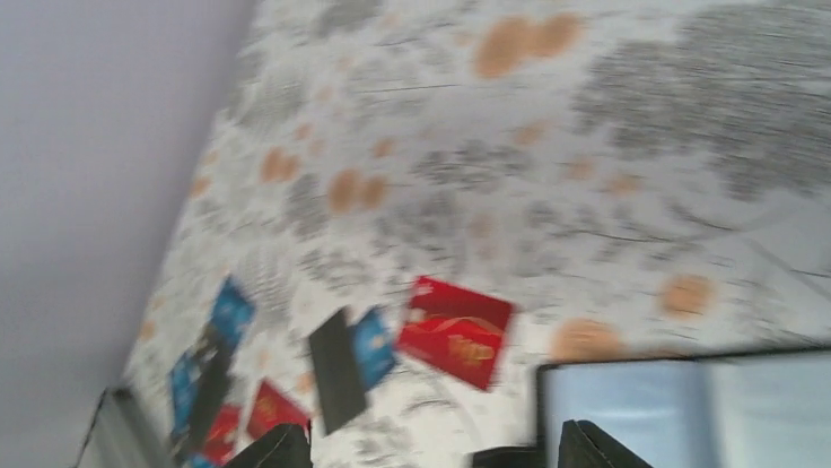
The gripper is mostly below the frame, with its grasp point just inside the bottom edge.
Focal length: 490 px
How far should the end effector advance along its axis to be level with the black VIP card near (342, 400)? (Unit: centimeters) approx. 20.8 cm
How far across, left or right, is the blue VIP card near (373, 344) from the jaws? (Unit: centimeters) 4.9 cm to the left
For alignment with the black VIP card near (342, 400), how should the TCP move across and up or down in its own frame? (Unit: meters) 0.072 m to the left; 0.163 m down
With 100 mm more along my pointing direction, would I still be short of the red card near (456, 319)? yes
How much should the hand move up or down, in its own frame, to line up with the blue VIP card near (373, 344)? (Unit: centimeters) 12.2 cm down
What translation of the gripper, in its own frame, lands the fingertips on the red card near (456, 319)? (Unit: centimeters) 0.9 cm to the right; 8.3 cm down; 19.2 cm forward
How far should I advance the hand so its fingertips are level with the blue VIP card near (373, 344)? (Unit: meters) approx. 0.221 m
